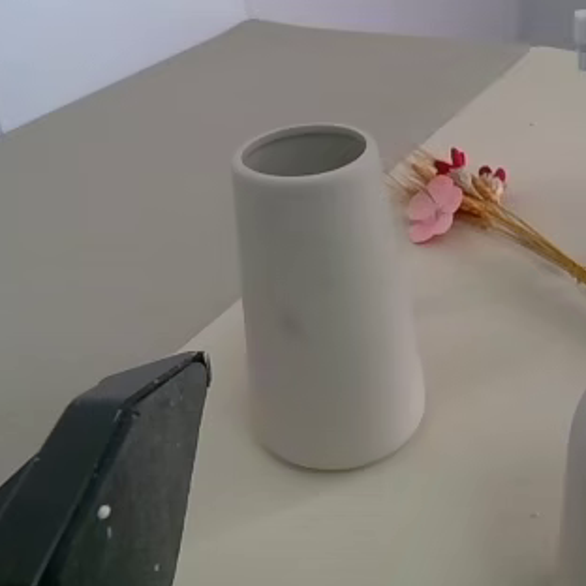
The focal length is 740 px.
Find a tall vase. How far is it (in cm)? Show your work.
Position in the image: (331, 342)
Edge pixels: (313, 127), (344, 468)
Span in the image = √((344 - 313)² + (468 - 127)²) = 342 px
Actual span ≈ 14.8 cm
Depth = focal length × actual span / span in the image = 740 × 14.8 / 342 = 32.0 cm
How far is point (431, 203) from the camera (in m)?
0.503
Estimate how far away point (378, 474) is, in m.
0.334
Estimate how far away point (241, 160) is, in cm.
28.3
